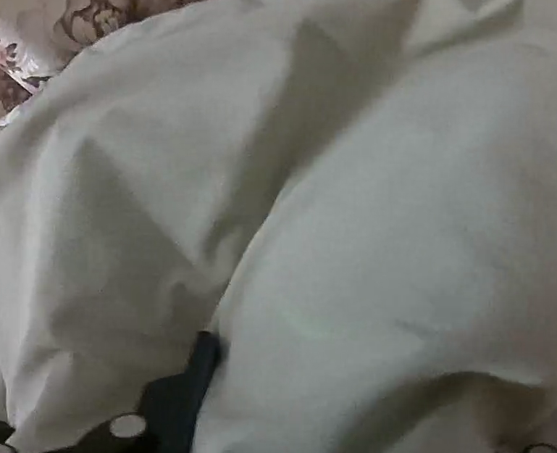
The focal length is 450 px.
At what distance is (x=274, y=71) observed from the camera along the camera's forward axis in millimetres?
110

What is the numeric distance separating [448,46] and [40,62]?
39.6cm

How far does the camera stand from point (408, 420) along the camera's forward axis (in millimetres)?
70

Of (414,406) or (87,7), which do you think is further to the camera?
(87,7)

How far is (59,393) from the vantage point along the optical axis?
113 millimetres

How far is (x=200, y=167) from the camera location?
0.376 feet

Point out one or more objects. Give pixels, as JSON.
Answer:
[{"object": "garment", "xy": [411, 200]}]

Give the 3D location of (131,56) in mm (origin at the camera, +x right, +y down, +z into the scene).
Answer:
(-46, -53, 129)

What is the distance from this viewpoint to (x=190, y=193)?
0.12 metres

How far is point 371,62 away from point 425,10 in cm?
2.4

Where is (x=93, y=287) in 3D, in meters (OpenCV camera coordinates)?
(-0.052, 0.017, 0.119)

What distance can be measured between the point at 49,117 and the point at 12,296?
0.211 feet

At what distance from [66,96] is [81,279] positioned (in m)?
0.06

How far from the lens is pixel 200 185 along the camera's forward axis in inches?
4.53

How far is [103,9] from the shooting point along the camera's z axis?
380 millimetres

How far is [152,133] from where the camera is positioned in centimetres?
11.9

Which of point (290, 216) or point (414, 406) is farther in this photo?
point (290, 216)
